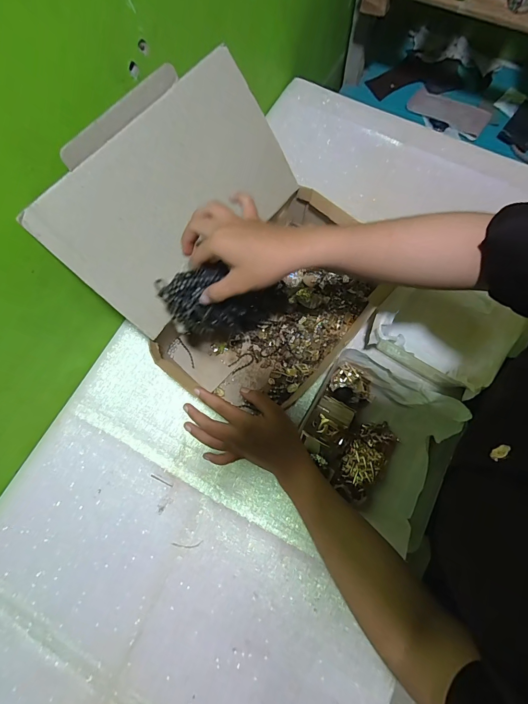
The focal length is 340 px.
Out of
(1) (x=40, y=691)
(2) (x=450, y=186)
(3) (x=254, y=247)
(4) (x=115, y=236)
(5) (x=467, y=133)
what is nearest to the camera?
(3) (x=254, y=247)

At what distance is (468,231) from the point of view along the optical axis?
314 mm

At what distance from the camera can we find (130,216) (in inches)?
15.35

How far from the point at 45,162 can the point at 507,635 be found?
0.634m

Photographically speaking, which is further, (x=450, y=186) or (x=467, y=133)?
(x=467, y=133)

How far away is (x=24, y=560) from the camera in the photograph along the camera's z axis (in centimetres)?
47.9

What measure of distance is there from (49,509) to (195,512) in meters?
0.216

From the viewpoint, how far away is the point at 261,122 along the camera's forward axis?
0.439m

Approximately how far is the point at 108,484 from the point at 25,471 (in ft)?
0.436

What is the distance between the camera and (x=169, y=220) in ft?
1.356

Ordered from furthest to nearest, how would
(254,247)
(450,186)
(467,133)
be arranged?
(467,133) → (450,186) → (254,247)

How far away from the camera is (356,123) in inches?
25.43

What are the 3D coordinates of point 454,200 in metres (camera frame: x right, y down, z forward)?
(0.354, -0.282, 0.627)

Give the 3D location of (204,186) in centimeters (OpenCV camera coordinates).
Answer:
(-7.5, -20.9, 42.6)

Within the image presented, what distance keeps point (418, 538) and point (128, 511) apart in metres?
0.398

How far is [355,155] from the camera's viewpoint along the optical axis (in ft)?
2.116

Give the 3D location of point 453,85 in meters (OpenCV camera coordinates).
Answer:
(0.470, -0.660, 0.836)

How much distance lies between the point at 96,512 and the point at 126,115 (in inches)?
20.22

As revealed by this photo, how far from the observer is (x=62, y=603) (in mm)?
468

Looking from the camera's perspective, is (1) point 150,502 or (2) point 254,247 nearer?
(2) point 254,247

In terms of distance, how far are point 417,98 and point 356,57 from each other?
0.584ft

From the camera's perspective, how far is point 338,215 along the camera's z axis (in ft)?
1.633
